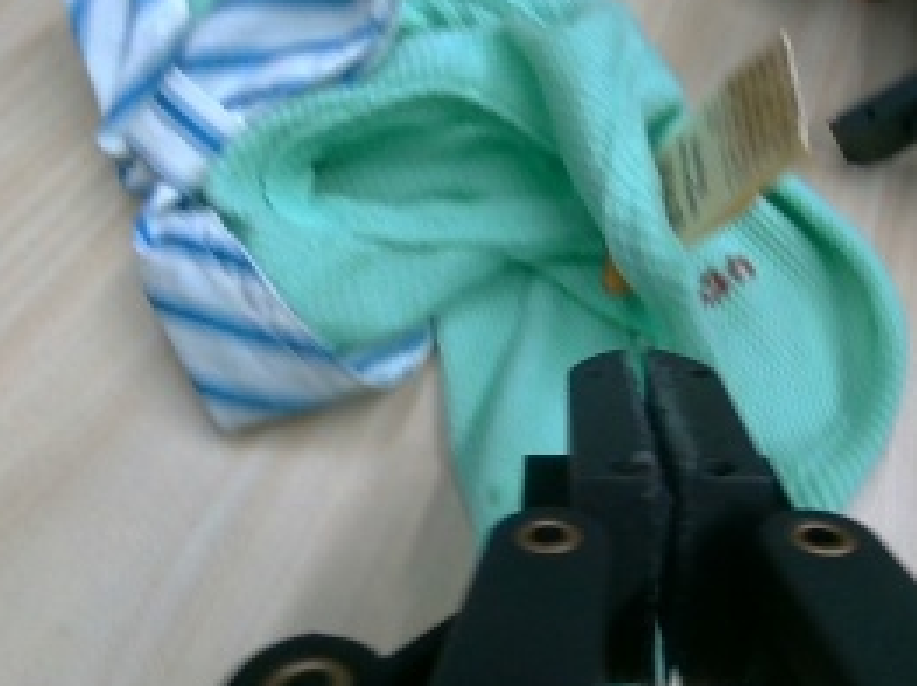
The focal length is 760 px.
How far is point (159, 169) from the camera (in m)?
0.166
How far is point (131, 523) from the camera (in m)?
0.149
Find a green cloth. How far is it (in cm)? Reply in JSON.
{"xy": [432, 194], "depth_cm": 18.2}
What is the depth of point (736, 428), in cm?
8.6
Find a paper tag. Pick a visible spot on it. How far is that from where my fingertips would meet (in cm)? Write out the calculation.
Where the fingertips would meet: pixel (635, 418), depth ≈ 11.4 cm
Paper tag: pixel (743, 134), depth ≈ 14.2 cm
Ahead = object depth - fingertip depth = 14.2 - 11.4 = 2.8 cm
Right of the fingertips ≈ 2.3 cm
Down from the fingertips ≈ -5.1 cm
Total distance = √(ahead² + right² + down²) = √(2.8² + 2.3² + (-5.1)²) = 6.3 cm
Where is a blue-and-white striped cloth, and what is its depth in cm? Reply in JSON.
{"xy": [190, 71], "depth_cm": 17.3}
